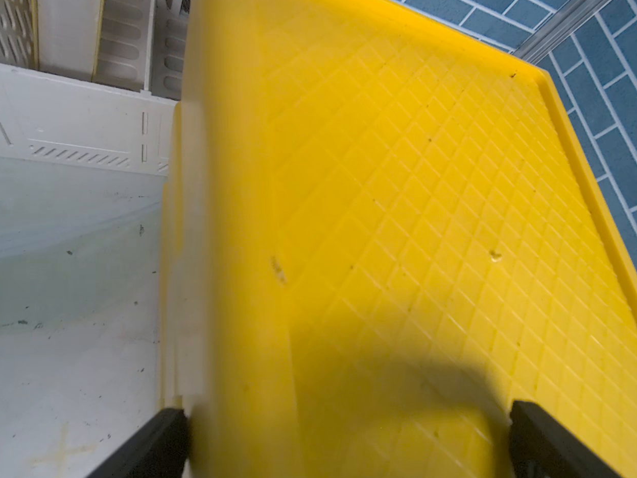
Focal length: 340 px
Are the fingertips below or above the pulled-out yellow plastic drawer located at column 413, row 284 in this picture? below
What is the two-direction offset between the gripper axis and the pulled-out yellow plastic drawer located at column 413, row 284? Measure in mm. 18mm to the right / 31mm up
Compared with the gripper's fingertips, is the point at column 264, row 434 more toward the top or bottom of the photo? bottom
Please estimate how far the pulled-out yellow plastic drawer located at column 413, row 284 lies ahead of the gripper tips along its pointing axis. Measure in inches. approximately 0.5in
